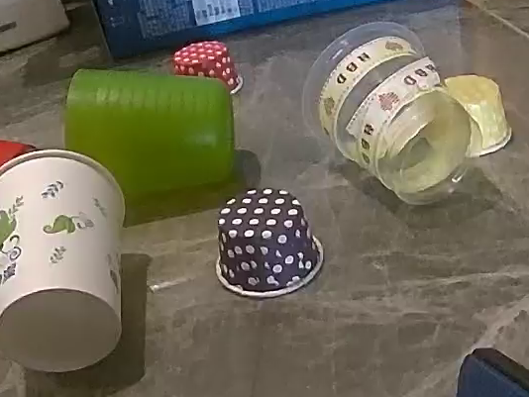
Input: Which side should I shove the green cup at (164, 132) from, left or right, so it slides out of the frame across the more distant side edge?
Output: left
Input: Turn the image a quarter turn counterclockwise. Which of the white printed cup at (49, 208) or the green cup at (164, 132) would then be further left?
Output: the green cup
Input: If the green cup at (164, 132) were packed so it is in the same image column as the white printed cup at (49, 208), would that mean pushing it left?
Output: yes
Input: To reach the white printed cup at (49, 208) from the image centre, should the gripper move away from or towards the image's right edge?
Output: away from
